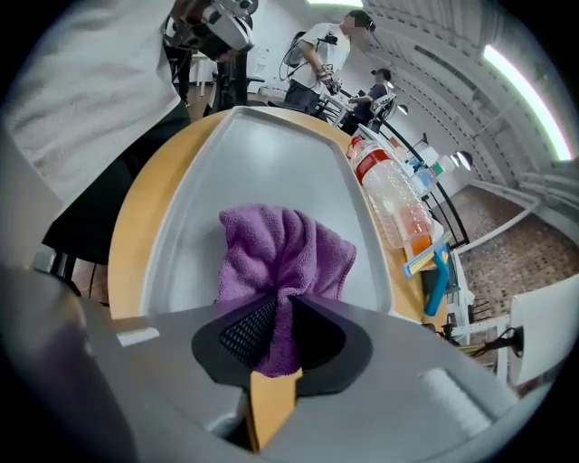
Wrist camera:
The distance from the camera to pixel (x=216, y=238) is 4.6 inches.
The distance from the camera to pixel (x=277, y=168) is 7.6 inches.
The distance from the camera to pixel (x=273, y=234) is 4.6 inches.
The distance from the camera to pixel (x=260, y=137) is 8.6 inches.
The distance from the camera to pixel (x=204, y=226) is 4.6 inches.
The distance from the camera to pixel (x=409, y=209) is 8.3 inches.
